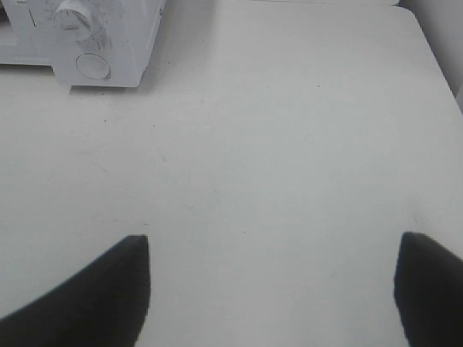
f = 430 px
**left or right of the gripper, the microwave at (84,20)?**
Left, judging by the image.

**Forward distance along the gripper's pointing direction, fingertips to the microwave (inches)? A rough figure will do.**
14in.

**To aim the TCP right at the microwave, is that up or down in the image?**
Go up.

